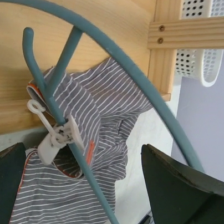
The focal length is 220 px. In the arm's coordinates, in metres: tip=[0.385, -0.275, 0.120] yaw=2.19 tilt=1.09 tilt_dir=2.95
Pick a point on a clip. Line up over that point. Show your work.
Clip: at (56, 140)
Going straight down, the gripper lands at: (69, 144)
Error right in the image ~ -0.005 m
Error up in the image ~ 0.003 m
Image right, in the arm's axes = (cos(yaw), sin(yaw)) = (cos(2.19), sin(2.19)) = (-0.580, 0.814)
Image up, in the arm's axes = (-sin(yaw), cos(yaw)) = (-0.814, -0.580)
Move = error right * image right + error up * image up = -0.005 * (-0.580, 0.814) + 0.003 * (-0.814, -0.580) = (0.000, -0.006) m
New position = tip + move = (0.385, -0.275) + (0.000, -0.006) = (0.385, -0.281) m
Distance to move = sqrt(0.000**2 + (-0.006)**2) = 0.006 m
Already lined up (within 0.02 m)? 0.006 < 0.02, so yes
